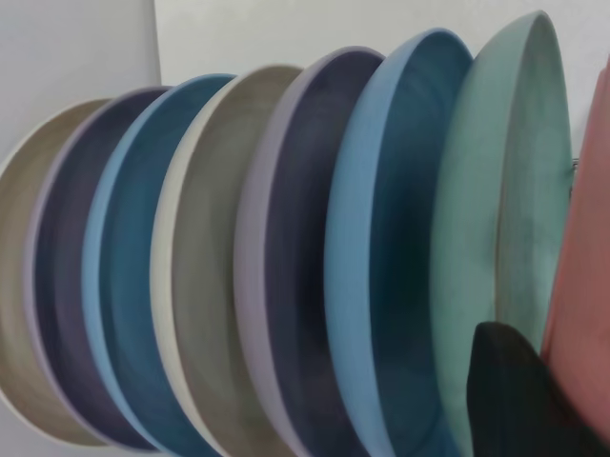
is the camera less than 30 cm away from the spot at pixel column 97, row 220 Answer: yes
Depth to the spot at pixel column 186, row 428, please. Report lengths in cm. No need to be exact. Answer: about 25 cm
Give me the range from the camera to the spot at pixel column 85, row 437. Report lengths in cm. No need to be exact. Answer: about 29 cm
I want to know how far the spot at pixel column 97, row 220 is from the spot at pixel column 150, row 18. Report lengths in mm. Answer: about 260 mm
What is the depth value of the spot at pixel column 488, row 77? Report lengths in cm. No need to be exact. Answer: about 20 cm
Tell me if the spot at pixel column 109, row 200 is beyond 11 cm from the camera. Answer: yes
